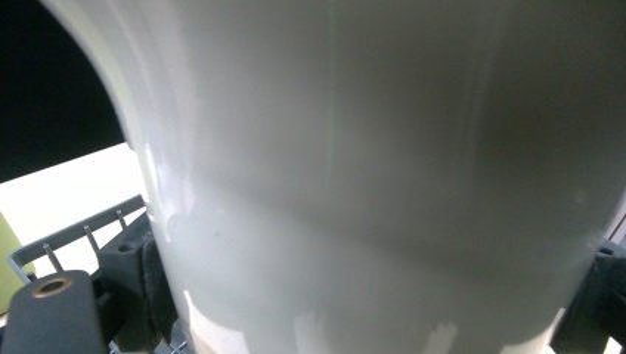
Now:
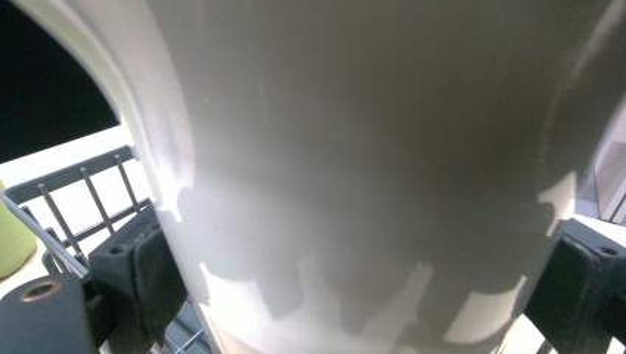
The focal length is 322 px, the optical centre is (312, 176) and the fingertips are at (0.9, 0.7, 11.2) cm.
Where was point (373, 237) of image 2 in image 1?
out of view
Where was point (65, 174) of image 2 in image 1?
[69, 233]
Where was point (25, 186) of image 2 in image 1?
[31, 248]
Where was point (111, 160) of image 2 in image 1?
[113, 215]
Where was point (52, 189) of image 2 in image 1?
[56, 247]
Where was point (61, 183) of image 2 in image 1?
[65, 241]
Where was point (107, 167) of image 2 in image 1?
[108, 222]
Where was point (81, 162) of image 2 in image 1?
[85, 221]
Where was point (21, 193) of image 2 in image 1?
[26, 255]
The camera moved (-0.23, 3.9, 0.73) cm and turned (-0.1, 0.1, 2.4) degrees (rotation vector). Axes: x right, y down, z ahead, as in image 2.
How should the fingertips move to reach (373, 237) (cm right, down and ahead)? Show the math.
Match in image 1: out of view, so can't triangulate
Depth by eye ≈ 5.3 cm
Right of the camera = (x − centre x) × depth ÷ focal length = (373 − 312) × 5.3 ÷ 322 = 1.0 cm
Down from the camera = (y − centre y) × depth ÷ focal length = (237 − 176) × 5.3 ÷ 322 = 1.0 cm
From the fingertips = (right, down, depth) − fingertips = (1.0, 1.0, 5.3) − (0.9, 0.7, 11.2) = (0.1, 0.3, -5.9) cm
If I closed now, would that point be between the fingertips? no
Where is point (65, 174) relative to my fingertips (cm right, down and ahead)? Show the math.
Match in image 1: (69, 233)
Lens distortion: small
Without the rotation = (69, 233) rotated by (0.1, -0.1, -2.4) degrees = (71, 243)
Disparity in y = 243 − 174 = 69 px
Pixels from centre = 243 − 176 = 67 px
Depth = (focal length × move down − pixels from centre × move ahead) ÷ disparity = (322 × 3.9 − 67 × 0.73) ÷ 69 = (1255.8 − 48.91) ÷ 69 = 1206.89 ÷ 69 = 17.5 cm
Right of the camera ≈ -13.6 cm
Down from the camera ≈ -0.1 cm
From the fingertips = (right, down, depth) − fingertips = (-13.6, -0.1, 17.5) − (0.9, 0.7, 11.2) = (-14.5, -0.8, 6.3) cm
If I closed now, would that point be between the fingertips? no
